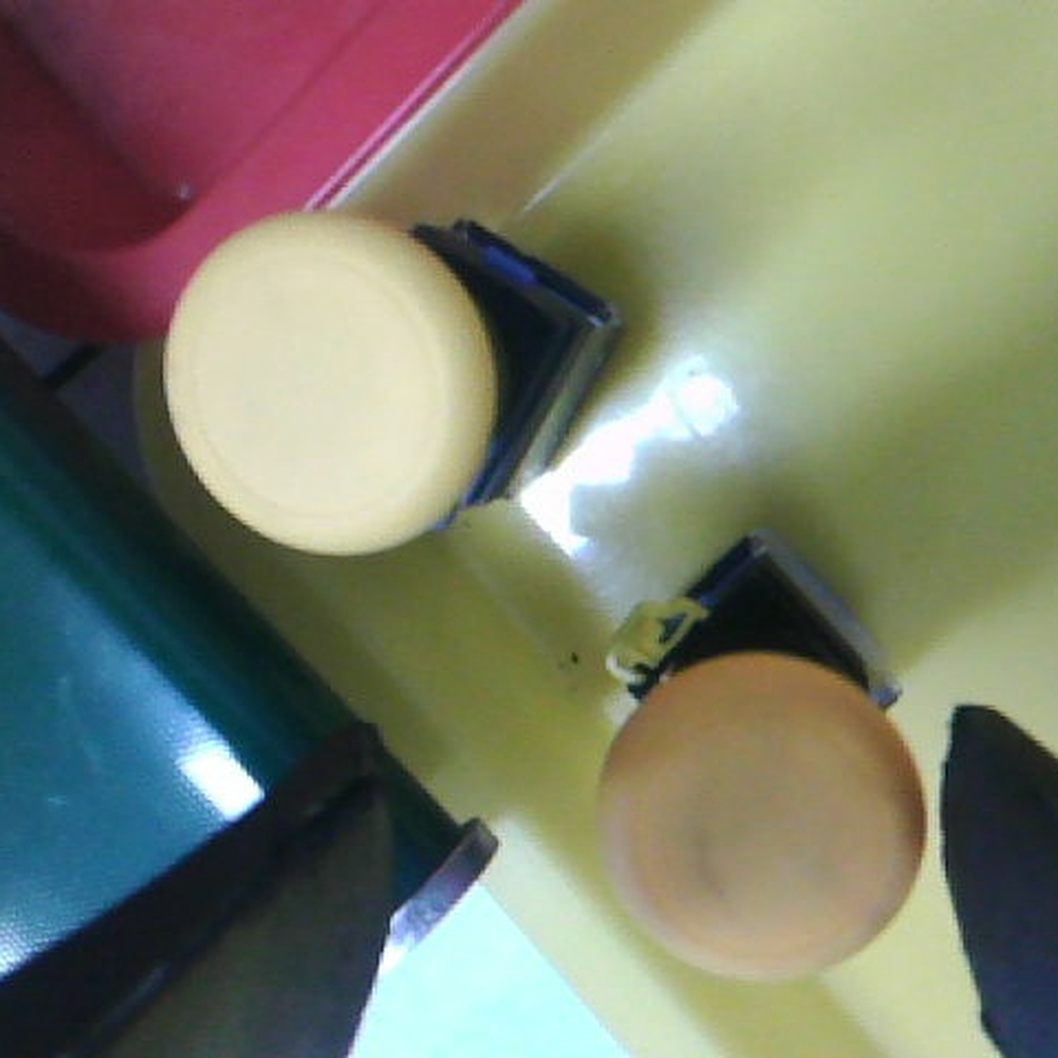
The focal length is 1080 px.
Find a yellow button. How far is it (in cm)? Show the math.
Location: (329, 358)
Edges: (330, 214), (330, 552)
Span in the image = 552 - 214 = 338 px
Physical span ~ 3.8 cm
Depth = focal length * physical span / span in the image = 1080 * 3.8 / 338 = 12.1 cm
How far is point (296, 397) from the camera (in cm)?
12.2
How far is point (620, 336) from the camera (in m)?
0.190
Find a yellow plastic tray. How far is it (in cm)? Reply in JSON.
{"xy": [986, 285], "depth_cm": 18.2}
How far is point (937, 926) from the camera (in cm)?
20.1
